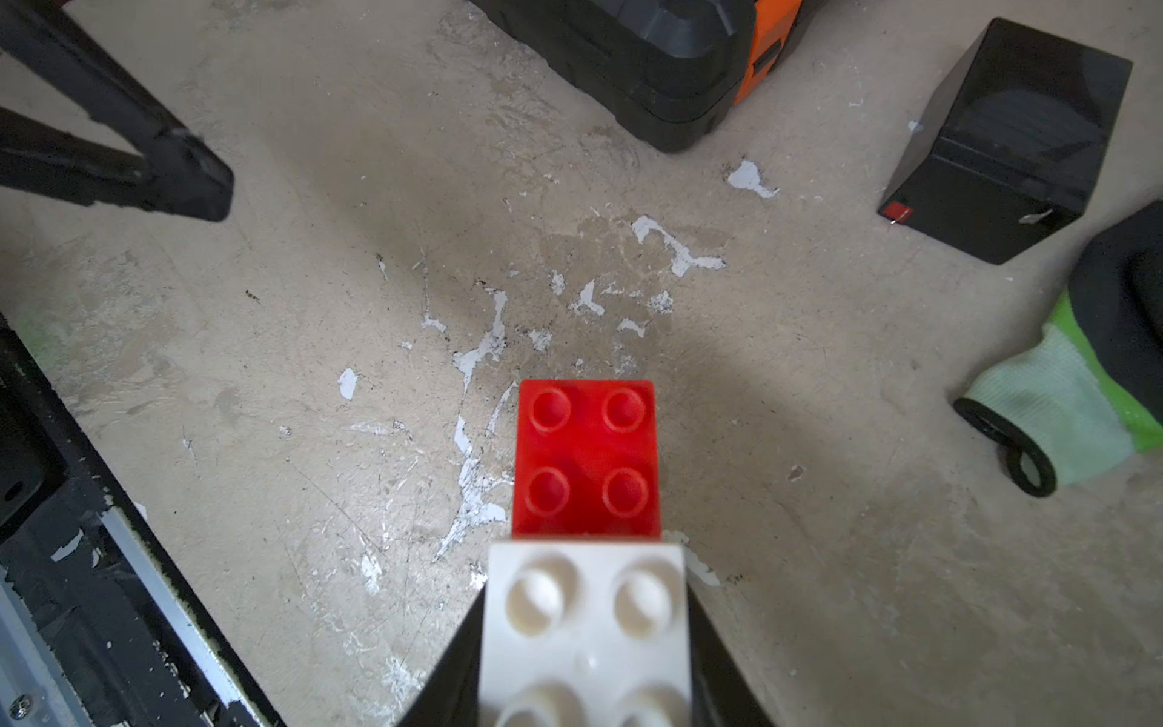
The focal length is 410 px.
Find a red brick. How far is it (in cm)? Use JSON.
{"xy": [585, 460], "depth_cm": 8.9}
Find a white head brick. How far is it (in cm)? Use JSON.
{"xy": [585, 603], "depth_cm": 6.5}
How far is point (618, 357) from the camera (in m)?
0.235
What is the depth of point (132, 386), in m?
0.255
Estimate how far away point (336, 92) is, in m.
0.306
